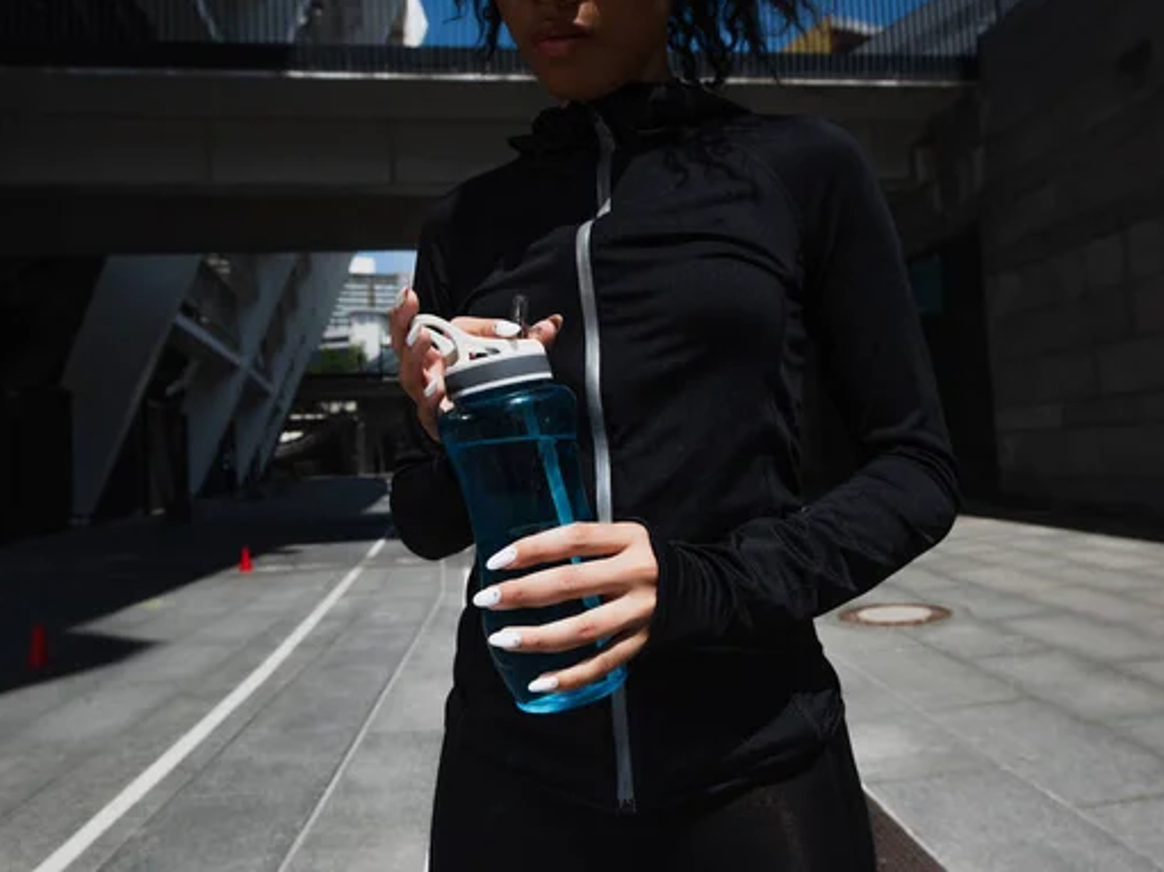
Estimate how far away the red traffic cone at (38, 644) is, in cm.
738.9
